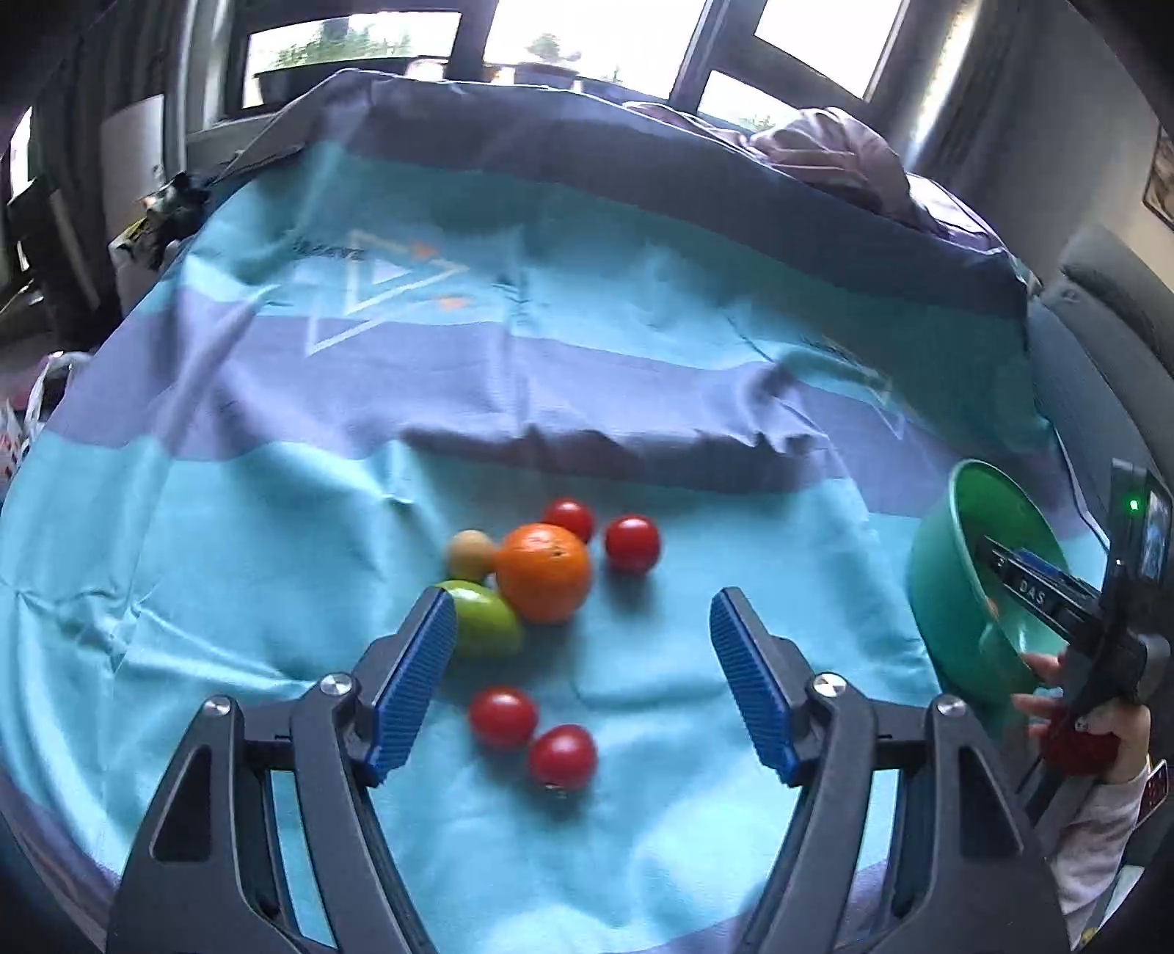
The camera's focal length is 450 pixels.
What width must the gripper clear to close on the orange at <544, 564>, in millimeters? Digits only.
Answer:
42
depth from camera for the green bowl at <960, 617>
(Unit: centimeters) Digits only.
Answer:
21.4
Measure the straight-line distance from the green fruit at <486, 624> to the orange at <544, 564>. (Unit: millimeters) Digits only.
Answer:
35
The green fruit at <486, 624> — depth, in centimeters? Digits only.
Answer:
17.5
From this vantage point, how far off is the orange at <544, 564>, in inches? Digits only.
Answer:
7.4
